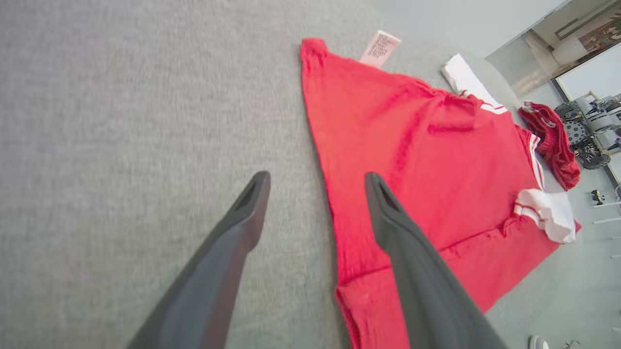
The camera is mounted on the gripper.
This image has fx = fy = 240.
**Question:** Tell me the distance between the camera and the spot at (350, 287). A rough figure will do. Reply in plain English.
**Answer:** In this image, the depth of the spot at (350, 287) is roughly 15 centimeters.

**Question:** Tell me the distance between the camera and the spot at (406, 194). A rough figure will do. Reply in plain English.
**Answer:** In this image, the depth of the spot at (406, 194) is roughly 20 centimeters.

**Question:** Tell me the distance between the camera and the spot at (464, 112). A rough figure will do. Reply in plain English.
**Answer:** In this image, the depth of the spot at (464, 112) is roughly 29 centimeters.

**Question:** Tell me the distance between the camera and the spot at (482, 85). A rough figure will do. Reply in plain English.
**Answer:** In this image, the depth of the spot at (482, 85) is roughly 38 centimeters.

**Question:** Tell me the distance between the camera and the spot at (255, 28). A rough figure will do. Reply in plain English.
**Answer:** In this image, the depth of the spot at (255, 28) is roughly 19 centimeters.

